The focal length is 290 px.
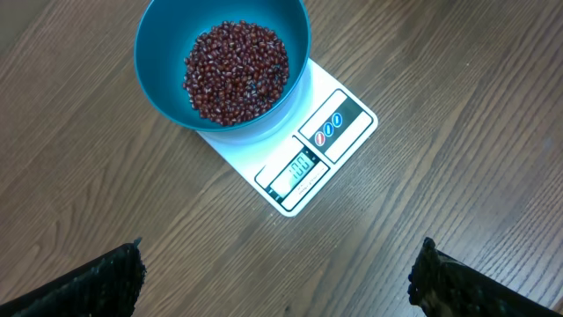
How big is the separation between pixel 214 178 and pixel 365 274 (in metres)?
0.205

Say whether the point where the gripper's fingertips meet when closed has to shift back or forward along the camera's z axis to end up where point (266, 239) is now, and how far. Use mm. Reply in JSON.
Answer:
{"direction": "forward", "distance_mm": 234}

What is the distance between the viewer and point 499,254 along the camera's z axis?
298 mm

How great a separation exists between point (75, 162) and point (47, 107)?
0.094m

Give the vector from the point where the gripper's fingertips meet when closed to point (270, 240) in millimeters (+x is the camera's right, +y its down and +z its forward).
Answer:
(-13, 60, 233)

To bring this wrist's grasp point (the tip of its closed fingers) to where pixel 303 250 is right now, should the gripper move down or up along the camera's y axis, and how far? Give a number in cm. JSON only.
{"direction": "down", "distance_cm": 6.9}

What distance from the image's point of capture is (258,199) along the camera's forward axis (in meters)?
0.337

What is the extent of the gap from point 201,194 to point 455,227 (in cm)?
28.9

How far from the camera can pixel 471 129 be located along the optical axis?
12.57 inches

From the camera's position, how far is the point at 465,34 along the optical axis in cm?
33.6

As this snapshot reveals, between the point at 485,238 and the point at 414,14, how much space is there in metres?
0.271

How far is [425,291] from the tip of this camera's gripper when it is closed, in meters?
0.048

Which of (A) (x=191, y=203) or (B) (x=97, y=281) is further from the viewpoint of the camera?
(A) (x=191, y=203)

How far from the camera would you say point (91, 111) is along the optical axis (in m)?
0.384

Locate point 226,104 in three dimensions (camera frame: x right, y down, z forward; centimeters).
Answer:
(-6.1, -5.9, 30.8)

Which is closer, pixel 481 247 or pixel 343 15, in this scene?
pixel 481 247

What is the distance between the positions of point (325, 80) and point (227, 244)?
221mm

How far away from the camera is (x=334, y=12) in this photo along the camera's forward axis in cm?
36.1

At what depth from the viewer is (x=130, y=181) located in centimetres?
36.1

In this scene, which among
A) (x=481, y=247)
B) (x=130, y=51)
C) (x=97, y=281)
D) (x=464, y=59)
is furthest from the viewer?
(x=130, y=51)

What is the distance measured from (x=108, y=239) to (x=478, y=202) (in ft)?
1.427

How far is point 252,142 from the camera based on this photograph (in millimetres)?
325

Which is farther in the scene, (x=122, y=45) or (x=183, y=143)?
(x=122, y=45)

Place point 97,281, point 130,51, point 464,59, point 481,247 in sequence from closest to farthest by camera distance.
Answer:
point 97,281 < point 481,247 < point 464,59 < point 130,51

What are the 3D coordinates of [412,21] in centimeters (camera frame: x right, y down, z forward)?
(15.8, -16.8, 34.7)

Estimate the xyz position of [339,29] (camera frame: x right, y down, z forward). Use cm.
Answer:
(7.0, -16.3, 35.7)

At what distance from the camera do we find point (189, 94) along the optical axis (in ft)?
1.041
